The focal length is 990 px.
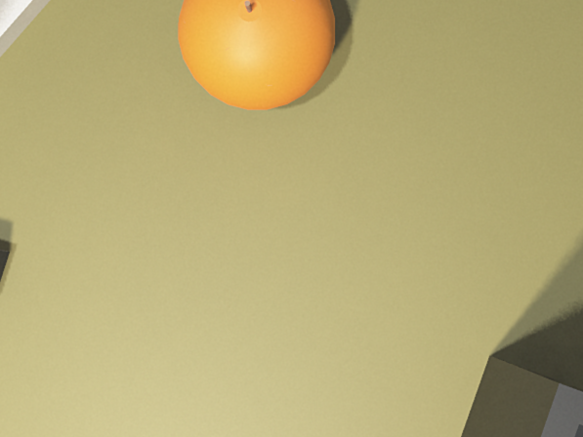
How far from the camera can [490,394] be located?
0.452 metres

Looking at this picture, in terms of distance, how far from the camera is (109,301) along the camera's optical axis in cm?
51.1

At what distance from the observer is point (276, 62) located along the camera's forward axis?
45.2cm

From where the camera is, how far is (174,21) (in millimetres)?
521

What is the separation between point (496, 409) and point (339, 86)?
186mm

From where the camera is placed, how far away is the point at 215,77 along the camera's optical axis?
1.514 feet

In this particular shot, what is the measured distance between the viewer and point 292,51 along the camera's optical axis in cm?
45.2

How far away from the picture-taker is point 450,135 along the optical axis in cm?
50.7

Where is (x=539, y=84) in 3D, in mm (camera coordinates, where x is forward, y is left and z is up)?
(507, -127, 69)

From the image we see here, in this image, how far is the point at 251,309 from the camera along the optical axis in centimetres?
50.6

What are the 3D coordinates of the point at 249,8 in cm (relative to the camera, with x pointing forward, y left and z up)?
(44.1, 1.9, 9.4)

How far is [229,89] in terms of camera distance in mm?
464

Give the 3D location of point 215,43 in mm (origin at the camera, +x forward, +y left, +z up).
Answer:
(452, 35, 80)
